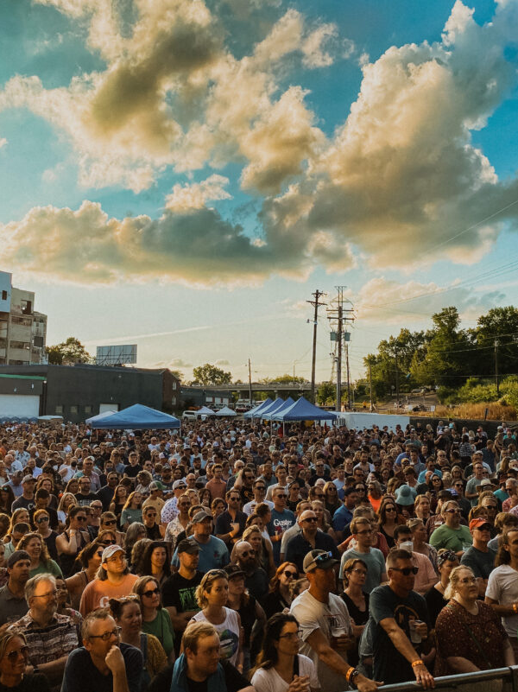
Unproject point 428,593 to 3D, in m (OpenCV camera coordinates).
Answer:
(1.43, 2.08, 5.01)

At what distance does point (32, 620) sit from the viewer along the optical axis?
388 centimetres

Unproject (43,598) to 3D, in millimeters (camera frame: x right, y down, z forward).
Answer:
(-1340, 1573, 3811)

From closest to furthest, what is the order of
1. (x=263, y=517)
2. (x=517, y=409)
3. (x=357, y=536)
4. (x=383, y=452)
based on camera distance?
1. (x=357, y=536)
2. (x=263, y=517)
3. (x=383, y=452)
4. (x=517, y=409)

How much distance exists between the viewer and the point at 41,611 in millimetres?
3837

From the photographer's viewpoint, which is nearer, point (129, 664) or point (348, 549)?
point (129, 664)

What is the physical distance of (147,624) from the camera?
13.9ft

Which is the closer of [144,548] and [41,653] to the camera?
[41,653]

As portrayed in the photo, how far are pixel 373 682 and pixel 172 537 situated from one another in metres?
4.32

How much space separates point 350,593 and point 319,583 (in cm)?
70

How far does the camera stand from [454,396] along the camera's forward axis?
6497 centimetres

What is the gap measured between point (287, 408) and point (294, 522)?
17.5 meters

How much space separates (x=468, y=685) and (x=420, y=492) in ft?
21.7

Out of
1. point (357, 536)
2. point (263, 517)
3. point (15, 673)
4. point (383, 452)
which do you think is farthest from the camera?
point (383, 452)

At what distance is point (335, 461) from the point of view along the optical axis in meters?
15.5

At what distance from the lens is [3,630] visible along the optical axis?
3826 millimetres

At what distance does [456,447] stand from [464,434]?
4.47 meters

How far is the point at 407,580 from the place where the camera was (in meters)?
3.94

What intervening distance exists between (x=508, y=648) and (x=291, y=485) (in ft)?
17.3

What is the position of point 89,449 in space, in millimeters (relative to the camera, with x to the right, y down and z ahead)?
(-5060, 3102, 18121)

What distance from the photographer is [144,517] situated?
7.33 metres

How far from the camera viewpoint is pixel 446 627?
400cm

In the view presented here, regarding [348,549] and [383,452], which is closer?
[348,549]
